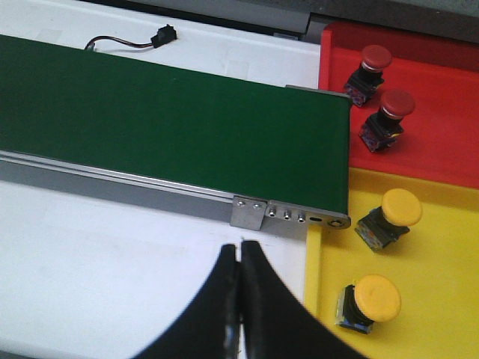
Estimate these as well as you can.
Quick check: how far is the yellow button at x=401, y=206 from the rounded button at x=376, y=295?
91 millimeters.
